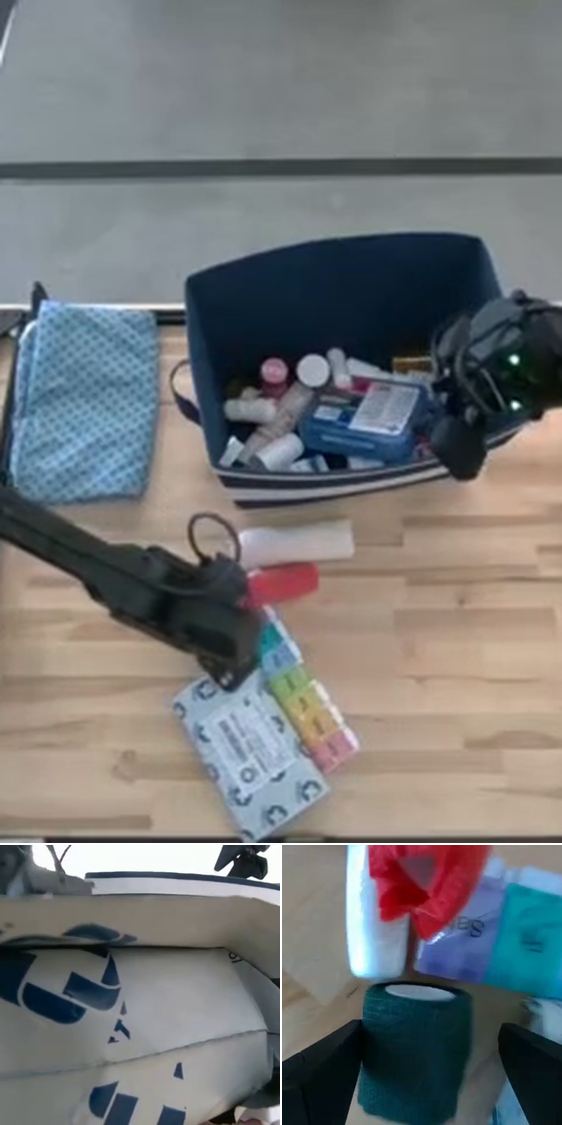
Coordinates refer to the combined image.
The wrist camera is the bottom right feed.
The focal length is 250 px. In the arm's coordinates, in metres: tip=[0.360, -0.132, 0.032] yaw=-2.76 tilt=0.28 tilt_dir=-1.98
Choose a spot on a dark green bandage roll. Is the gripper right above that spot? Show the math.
Dark green bandage roll: pixel (415, 1048)
Going straight down, the gripper lands at: (431, 1031)
Gap right in the image ≈ -0.010 m
Gap up in the image ≈ -0.001 m
Image right, in the arm's axes = (cos(yaw), sin(yaw)) = (cos(-2.76), sin(-2.76)) = (-0.928, -0.372)
Image up, in the arm's axes = (-sin(yaw), cos(yaw)) = (0.372, -0.928)
Move = gap right · image right + gap up · image up = -0.010 · (-0.928, -0.372) + (-0.001) · (0.372, -0.928) = (0.009, 0.005) m
Goal = tip + move = (0.360, -0.132) + (0.009, 0.005) = (0.369, -0.127) m
Length of the move = √(0.009² + 0.005²) = 0.010 m
Lined up (within 0.02 m)? 0.010 < 0.02, so yes
